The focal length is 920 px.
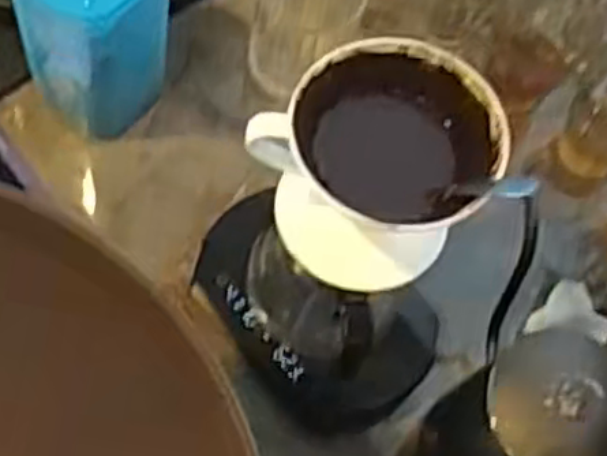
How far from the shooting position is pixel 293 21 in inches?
29.24

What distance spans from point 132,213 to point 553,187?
342 mm

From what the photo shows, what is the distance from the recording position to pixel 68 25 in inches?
24.01

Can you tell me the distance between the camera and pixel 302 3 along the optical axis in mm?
737

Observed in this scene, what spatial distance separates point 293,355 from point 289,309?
32 millimetres

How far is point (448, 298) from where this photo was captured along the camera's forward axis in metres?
0.698

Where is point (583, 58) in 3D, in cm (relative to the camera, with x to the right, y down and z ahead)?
(20.4, -12.4, 72.7)

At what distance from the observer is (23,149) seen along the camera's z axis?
702 millimetres

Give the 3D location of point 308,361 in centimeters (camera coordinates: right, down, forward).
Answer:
(0.3, 9.1, 62.5)

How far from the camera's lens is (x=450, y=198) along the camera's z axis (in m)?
0.493

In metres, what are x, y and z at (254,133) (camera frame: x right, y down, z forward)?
(-0.027, -0.050, 0.497)

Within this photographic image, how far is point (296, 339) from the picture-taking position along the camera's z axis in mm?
627

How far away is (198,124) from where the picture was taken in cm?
72.4

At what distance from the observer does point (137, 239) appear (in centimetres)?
67.7

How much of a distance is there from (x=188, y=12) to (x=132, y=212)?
7.26 inches

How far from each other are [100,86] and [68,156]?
0.285ft
